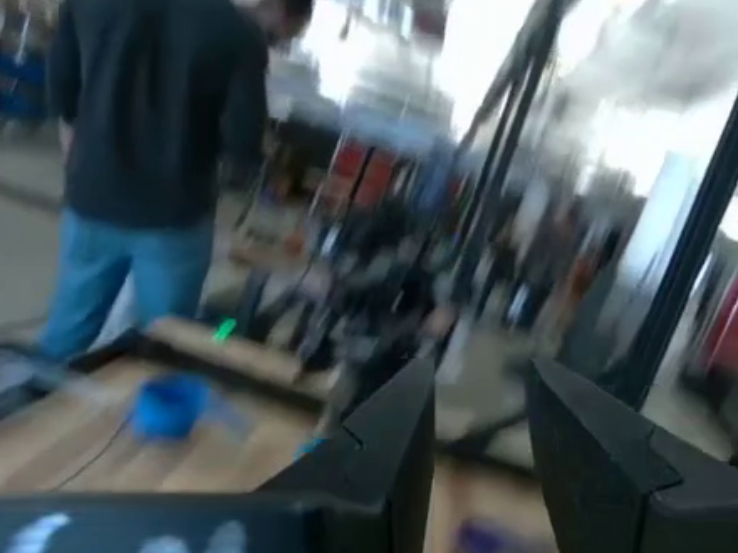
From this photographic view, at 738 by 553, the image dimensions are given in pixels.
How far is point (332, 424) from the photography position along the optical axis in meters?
0.783

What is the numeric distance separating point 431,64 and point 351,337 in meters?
3.505

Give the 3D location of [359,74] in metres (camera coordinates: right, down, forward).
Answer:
(-0.052, -1.395, 3.823)

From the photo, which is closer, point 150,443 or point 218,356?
point 150,443

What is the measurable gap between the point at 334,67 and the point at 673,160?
2348 mm

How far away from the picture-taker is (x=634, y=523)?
5.9 cm

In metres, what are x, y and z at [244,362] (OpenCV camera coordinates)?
(-0.195, 0.138, 0.892)

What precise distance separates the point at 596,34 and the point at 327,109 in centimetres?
186.2

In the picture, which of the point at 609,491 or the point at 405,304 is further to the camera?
the point at 405,304

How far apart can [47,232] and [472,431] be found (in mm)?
4317

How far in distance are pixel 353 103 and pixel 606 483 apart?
396.3 cm

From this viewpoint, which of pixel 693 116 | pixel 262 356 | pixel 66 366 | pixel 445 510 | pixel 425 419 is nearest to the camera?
pixel 425 419

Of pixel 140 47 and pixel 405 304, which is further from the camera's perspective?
pixel 140 47

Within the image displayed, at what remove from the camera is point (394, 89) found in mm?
3793

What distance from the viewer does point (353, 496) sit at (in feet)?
0.184

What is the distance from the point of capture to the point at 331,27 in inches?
150.27

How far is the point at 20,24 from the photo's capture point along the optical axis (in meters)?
4.520

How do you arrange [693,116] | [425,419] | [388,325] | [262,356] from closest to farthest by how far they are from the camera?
[425,419], [388,325], [262,356], [693,116]

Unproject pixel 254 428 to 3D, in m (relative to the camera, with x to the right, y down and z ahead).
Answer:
(-0.151, 0.203, 0.744)

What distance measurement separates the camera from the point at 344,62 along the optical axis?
383.3cm

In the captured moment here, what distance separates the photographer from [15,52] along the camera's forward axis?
4.583 metres

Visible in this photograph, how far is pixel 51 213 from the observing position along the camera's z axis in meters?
4.657

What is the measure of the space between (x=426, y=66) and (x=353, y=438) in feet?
13.058
